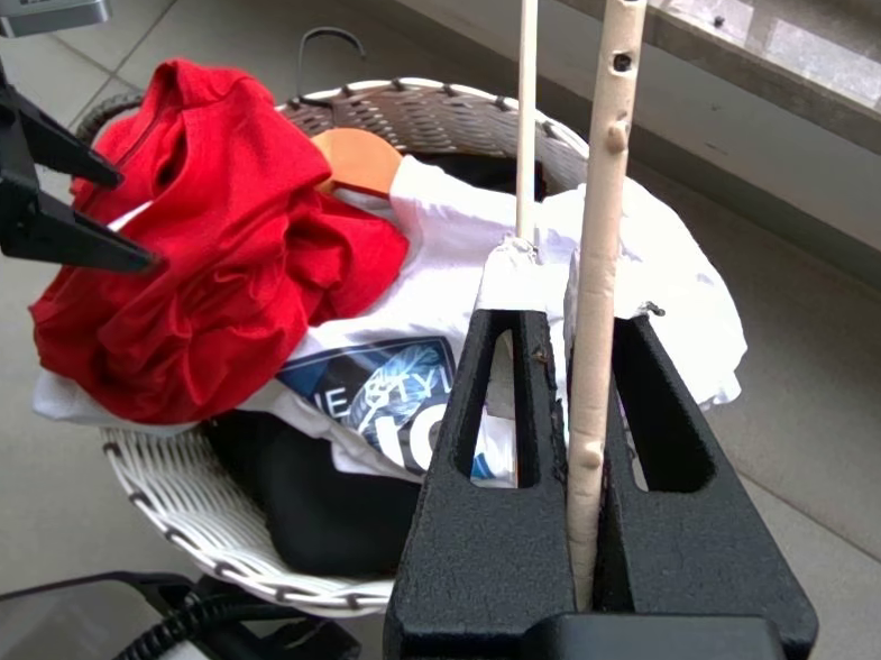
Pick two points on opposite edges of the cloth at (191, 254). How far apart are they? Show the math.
True size ~ 20.7 cm
Opposite edges: (62, 375), (310, 144)
Apparent size = sqrt((310 - 62)**2 + (375 - 144)**2) = 339 px
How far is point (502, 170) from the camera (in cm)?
52.8
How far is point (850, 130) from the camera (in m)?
0.534
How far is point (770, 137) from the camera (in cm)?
62.3
